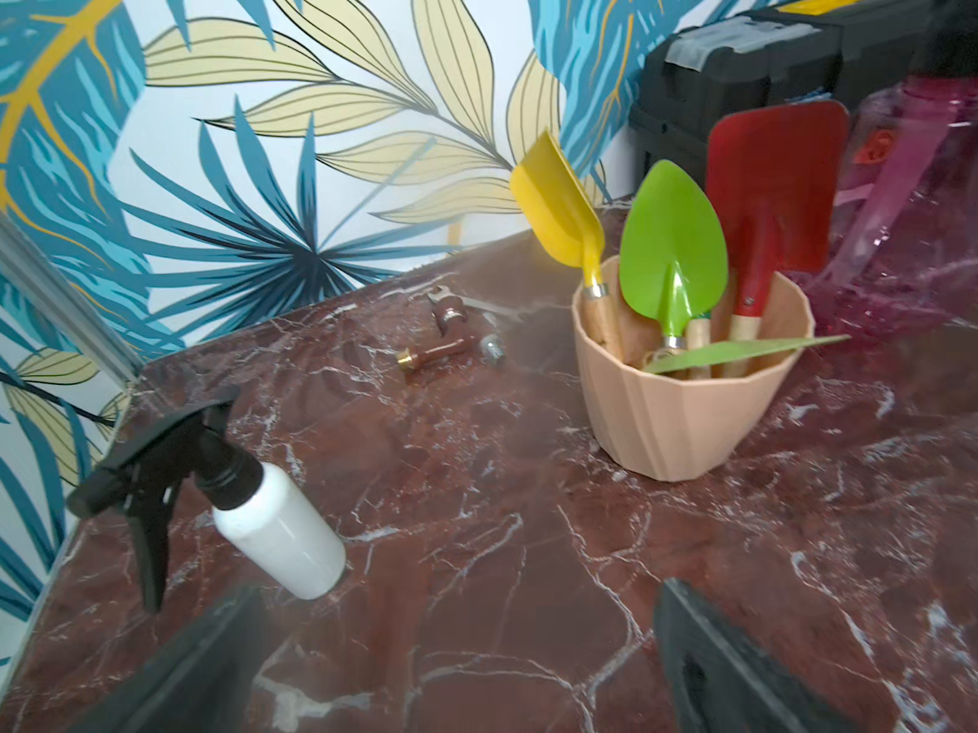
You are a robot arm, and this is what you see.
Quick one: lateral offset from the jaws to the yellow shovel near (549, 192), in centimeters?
Right 6.7 centimeters
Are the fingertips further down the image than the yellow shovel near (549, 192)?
Yes
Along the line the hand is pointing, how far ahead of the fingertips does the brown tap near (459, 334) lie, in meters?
0.357 meters
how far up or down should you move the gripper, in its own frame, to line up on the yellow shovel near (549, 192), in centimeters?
Up 5.9 centimeters
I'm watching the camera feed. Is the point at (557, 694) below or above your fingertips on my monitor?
Below
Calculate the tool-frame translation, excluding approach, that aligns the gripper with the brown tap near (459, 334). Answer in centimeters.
Right 0.4 centimeters and down 8.8 centimeters
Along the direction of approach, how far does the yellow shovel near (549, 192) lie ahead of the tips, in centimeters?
25.1 centimeters
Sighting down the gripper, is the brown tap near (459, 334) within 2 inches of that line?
No
